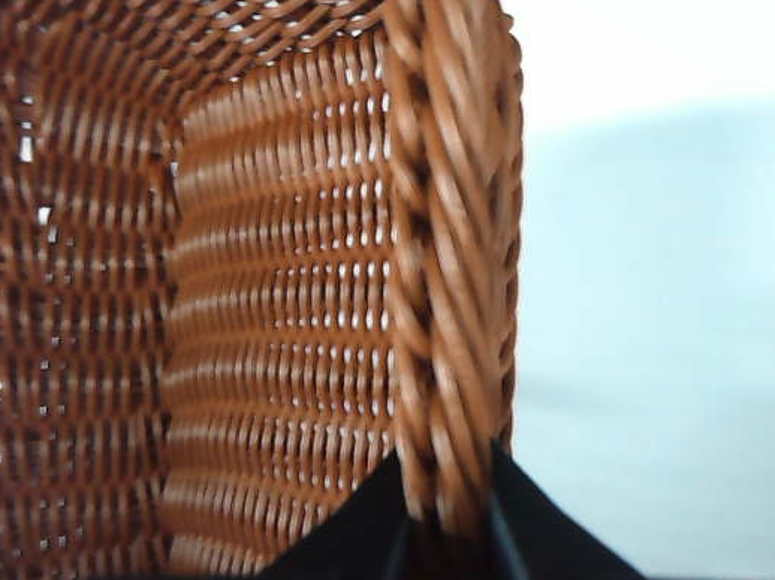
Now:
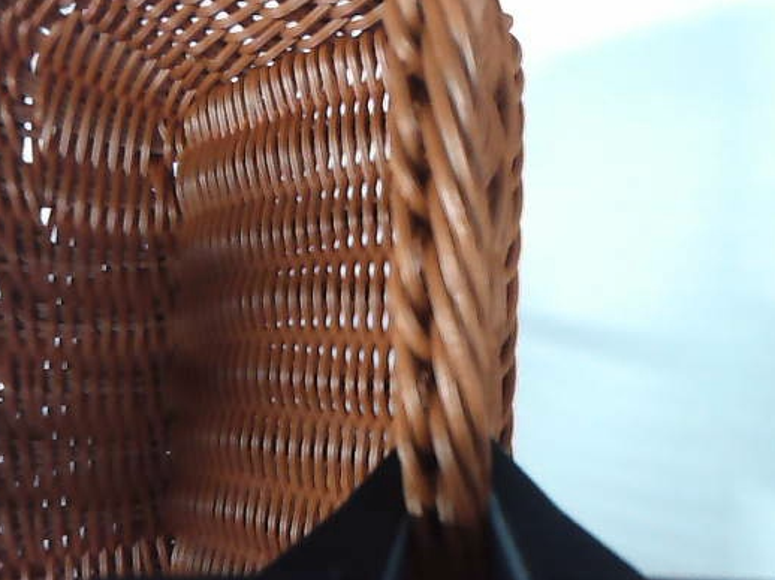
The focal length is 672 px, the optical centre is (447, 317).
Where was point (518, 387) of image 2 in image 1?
hidden
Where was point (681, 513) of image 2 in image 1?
out of view
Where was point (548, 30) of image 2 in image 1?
[593, 163]
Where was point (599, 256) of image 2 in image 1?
[642, 380]
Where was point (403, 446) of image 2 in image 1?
moved
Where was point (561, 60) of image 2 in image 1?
[606, 191]
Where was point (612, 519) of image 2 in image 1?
out of view
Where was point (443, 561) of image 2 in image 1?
on the gripper
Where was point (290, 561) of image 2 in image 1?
on the gripper
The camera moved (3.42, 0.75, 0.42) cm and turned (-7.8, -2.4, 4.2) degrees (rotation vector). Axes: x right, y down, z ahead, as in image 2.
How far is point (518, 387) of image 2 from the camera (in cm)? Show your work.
In image 1: hidden, so can't triangulate
Estimated depth ≈ 30.7 cm
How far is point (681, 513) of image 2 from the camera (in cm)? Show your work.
In image 1: out of view, so can't triangulate
Estimated depth ≈ 25.8 cm
